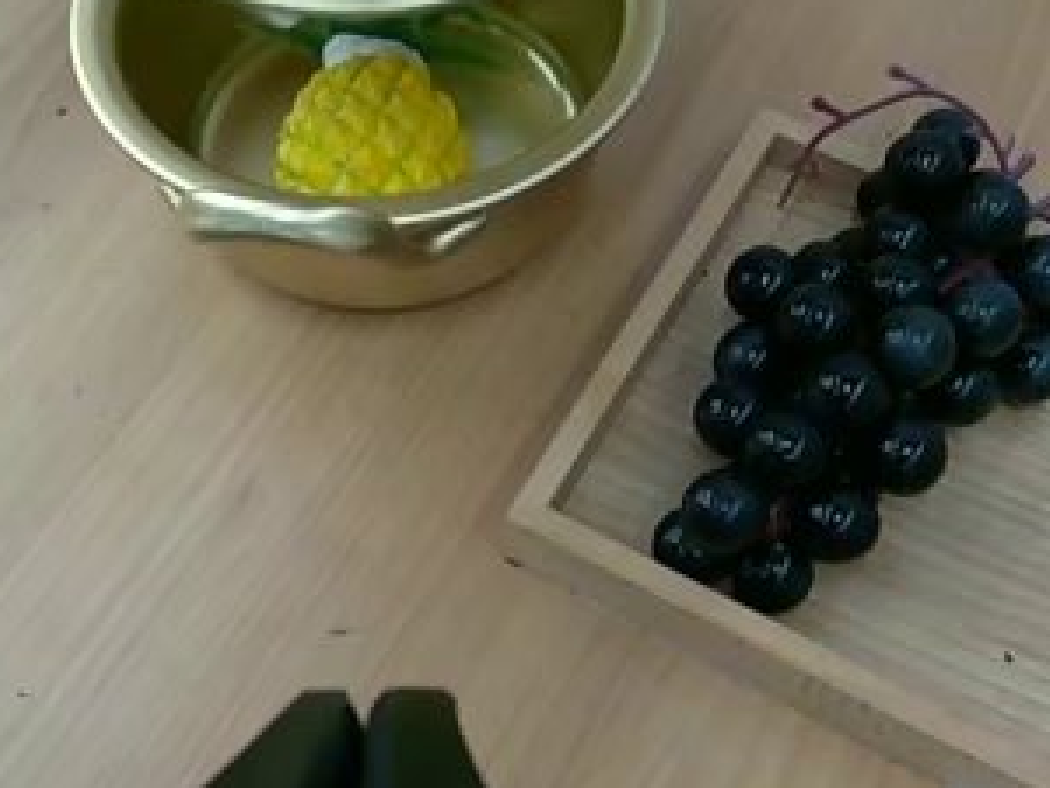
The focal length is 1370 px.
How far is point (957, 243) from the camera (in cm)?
36.4
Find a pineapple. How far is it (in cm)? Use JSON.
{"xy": [369, 127], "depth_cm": 37.8}
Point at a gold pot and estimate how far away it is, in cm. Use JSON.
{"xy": [190, 82], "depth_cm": 42.7}
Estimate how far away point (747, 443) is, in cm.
33.3
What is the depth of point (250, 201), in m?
0.32
